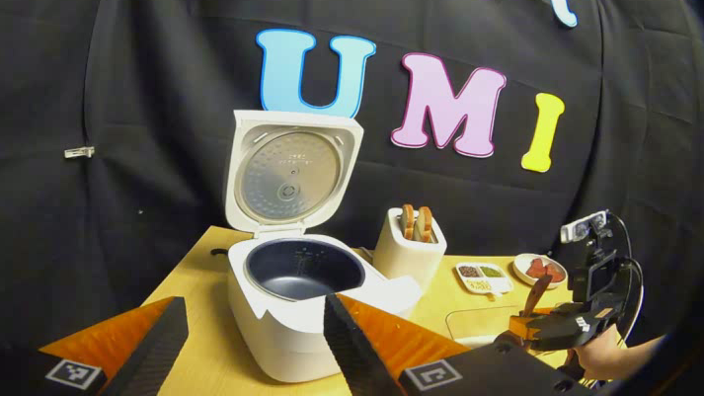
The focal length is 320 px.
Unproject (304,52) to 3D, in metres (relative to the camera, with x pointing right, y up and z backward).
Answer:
(-0.106, 0.436, -0.753)

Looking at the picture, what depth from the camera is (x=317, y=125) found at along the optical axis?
1.586ft

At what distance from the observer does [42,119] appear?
18.09 inches

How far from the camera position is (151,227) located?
845mm

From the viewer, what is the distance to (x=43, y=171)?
499 millimetres

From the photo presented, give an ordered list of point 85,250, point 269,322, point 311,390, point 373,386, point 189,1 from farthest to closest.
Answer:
point 85,250
point 189,1
point 311,390
point 269,322
point 373,386

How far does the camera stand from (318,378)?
0.41 m

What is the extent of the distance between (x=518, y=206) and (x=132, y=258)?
1.29 m

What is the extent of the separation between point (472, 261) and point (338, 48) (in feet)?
2.62

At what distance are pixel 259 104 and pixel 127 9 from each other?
0.53 metres

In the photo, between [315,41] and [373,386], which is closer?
[373,386]

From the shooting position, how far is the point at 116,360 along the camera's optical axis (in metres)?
0.07

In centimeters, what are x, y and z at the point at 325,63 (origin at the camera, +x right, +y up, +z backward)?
(-5.4, 40.5, -77.6)

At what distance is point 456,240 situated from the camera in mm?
988

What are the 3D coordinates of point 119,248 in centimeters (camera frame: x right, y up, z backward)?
(-72.1, -21.3, -80.2)

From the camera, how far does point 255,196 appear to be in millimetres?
527

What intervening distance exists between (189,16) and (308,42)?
0.35 m

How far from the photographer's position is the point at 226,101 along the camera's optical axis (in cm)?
75.4

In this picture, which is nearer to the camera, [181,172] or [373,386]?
[373,386]

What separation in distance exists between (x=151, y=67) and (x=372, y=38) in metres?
0.64

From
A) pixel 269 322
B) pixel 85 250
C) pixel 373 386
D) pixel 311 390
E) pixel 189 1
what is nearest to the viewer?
pixel 373 386

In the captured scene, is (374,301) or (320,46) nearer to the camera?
(374,301)

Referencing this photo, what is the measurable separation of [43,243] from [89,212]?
8.08 inches
